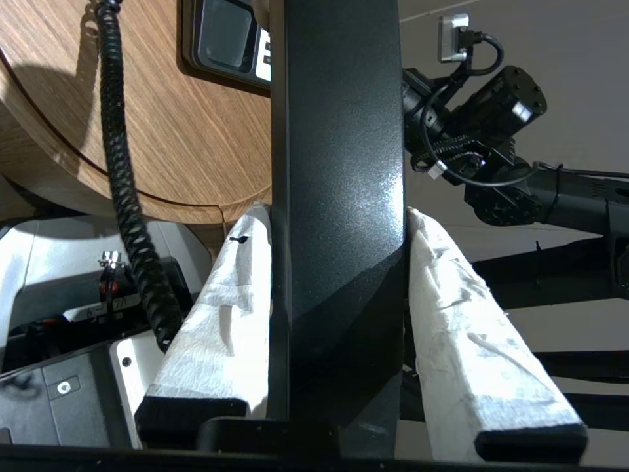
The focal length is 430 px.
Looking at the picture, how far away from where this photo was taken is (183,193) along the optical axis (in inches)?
15.97

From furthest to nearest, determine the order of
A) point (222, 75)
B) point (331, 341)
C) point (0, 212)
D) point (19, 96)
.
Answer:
1. point (0, 212)
2. point (222, 75)
3. point (19, 96)
4. point (331, 341)

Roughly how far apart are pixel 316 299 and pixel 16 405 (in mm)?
451

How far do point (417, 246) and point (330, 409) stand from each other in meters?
0.04

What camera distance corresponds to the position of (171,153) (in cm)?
39.2

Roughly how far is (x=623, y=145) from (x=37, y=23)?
887mm

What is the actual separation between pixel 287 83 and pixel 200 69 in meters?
0.33

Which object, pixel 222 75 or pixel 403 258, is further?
pixel 222 75

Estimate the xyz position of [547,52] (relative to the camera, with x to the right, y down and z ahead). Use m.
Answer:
(0.462, -0.362, 0.873)

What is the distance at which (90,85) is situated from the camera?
1.052ft

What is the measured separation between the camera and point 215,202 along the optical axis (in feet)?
1.44

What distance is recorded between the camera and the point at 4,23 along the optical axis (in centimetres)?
27.3

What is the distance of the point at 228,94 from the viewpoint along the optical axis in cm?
43.3

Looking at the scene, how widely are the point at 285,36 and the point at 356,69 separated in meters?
0.02

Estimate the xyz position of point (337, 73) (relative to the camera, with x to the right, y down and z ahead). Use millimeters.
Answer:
(5, -37, 99)

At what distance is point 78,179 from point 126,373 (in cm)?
24.6

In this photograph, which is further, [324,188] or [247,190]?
[247,190]

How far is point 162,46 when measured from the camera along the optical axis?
367 millimetres

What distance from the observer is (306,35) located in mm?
98

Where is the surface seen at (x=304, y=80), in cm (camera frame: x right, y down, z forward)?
(-0.2, -3.5, 9.7)

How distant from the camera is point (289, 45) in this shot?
97mm

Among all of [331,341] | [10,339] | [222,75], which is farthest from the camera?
[10,339]

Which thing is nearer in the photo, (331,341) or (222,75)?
(331,341)
